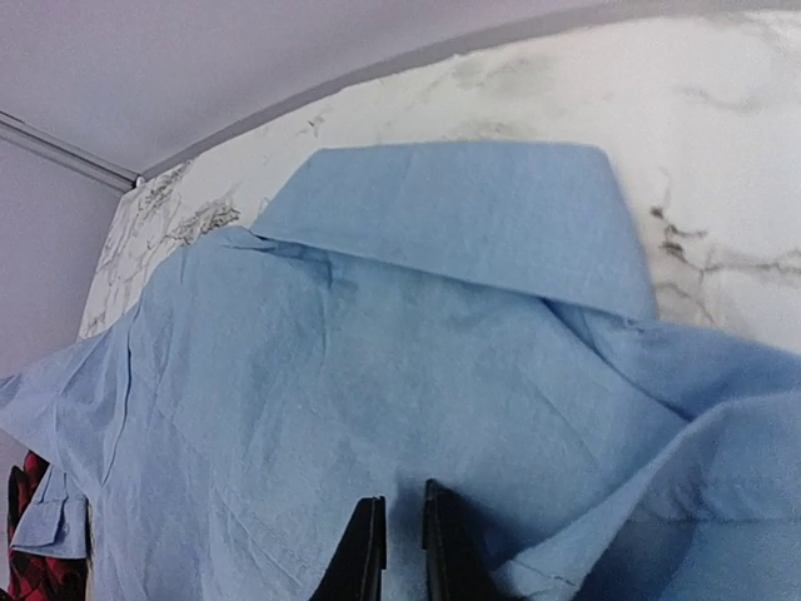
To grasp the blue cloth at (432, 312), the jaws have to slide right.
The fingertips would draw even with the blue cloth at (432, 312) after a forward move of 39 millimeters.
To bring the jaws onto the blue cloth at (432, 312) vertically in the wrist view, the gripper should travel 34 millimeters up.
